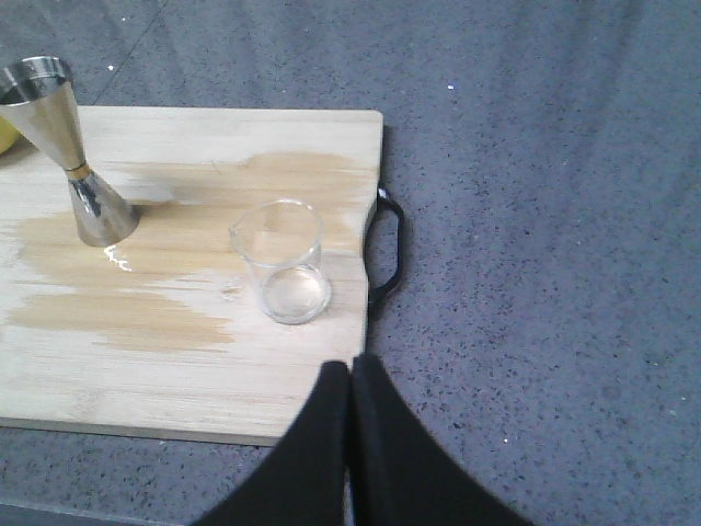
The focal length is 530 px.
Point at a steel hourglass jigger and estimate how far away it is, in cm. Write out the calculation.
Pixel: (69, 149)
Edge pixels: (20, 61), (105, 246)
Span in the image = √((105 − 20)² + (246 − 61)²) = 204 px
Actual span ≈ 12.1 cm
Depth = focal length × actual span / span in the image = 530 × 12.1 / 204 = 31.4 cm
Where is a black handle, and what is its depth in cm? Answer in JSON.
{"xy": [386, 247], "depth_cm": 37.0}
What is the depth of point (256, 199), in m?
0.384
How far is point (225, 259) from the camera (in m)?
0.349
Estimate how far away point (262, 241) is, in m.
0.357
